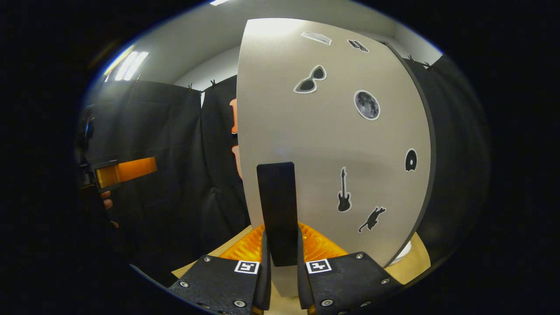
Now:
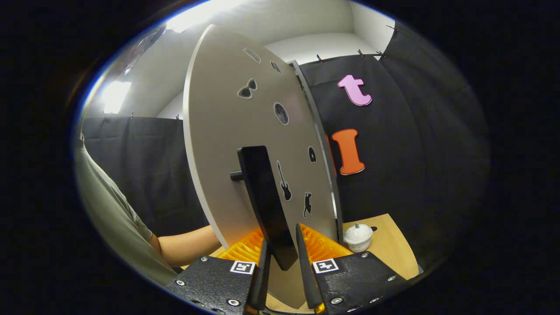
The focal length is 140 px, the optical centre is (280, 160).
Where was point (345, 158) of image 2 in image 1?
hidden
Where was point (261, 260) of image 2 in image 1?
on the gripper
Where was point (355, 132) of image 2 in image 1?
hidden
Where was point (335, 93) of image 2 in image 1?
hidden
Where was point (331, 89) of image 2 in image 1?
hidden
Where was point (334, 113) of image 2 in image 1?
hidden
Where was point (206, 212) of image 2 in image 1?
moved
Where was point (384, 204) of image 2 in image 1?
hidden
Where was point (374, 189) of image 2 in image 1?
hidden
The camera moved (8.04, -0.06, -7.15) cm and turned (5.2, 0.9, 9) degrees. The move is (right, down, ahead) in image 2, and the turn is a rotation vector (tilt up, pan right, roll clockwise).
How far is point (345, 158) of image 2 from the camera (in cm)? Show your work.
Match in image 1: hidden, so can't triangulate
Estimated depth ≈ 64.0 cm
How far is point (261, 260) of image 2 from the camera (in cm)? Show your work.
Match in image 1: it moves with the camera, so can't triangulate
Estimated depth ≈ 6.9 cm
